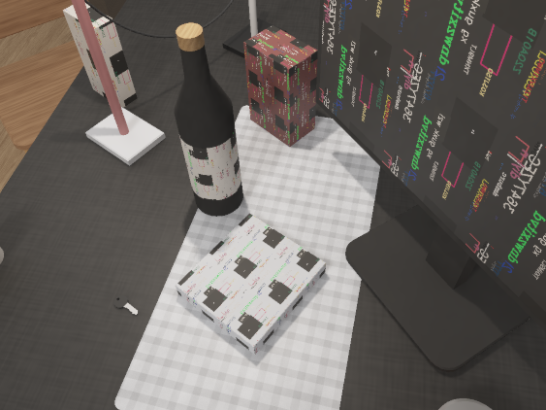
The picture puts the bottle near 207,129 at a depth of 64.9 cm.
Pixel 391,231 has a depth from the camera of 75.4 cm.
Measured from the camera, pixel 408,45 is 53.9 cm away.
